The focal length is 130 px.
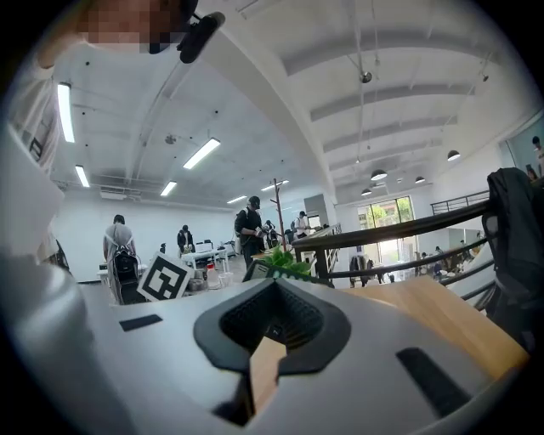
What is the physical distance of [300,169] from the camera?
5.677 meters

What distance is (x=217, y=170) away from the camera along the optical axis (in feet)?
15.024

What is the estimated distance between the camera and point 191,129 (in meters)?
2.424

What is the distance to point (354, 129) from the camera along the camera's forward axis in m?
3.230

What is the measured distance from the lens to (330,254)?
201.3 cm

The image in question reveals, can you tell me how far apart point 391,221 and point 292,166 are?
6017 mm

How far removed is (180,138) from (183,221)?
4.154 meters

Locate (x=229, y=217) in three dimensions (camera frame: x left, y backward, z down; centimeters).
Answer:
(268.8, -729.6, 13.0)

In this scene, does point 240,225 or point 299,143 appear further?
point 240,225

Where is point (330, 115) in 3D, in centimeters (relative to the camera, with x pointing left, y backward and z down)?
(-137.0, -255.2, -249.3)

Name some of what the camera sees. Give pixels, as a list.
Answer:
- calculator (254, 270)

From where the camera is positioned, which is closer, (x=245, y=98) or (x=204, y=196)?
(x=245, y=98)

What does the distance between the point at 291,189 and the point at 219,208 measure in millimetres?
3809

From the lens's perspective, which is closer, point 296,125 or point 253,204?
point 296,125

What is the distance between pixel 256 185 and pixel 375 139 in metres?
5.695

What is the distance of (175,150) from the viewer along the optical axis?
114.74 inches

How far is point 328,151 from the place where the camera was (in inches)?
158.69

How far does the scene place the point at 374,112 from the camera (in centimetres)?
243.1
